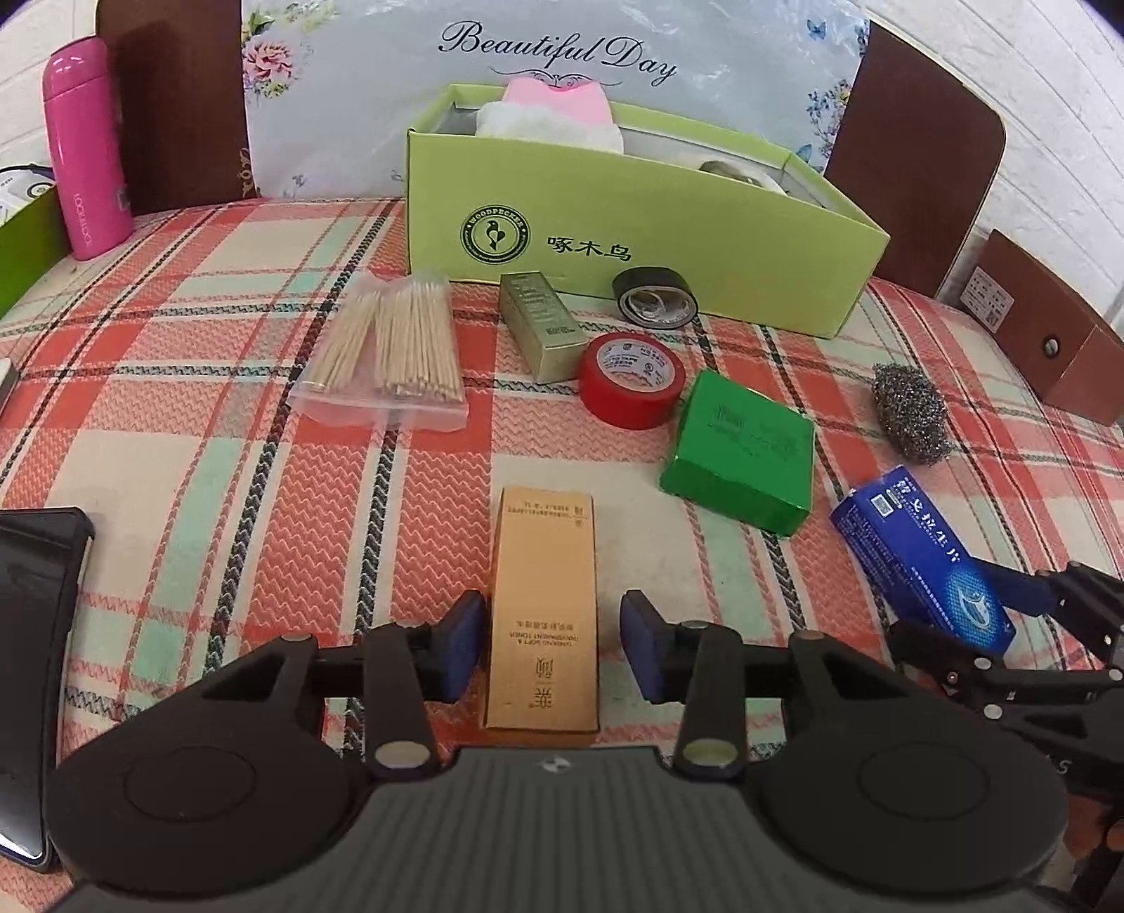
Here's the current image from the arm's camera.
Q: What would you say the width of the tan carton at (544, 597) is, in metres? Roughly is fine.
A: ~0.03 metres
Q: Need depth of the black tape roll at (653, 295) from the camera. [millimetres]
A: ~267 millimetres
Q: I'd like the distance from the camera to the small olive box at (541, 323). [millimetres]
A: ~229 millimetres
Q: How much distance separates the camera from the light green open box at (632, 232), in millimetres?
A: ~254 millimetres
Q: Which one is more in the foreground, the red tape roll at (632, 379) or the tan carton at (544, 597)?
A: the tan carton
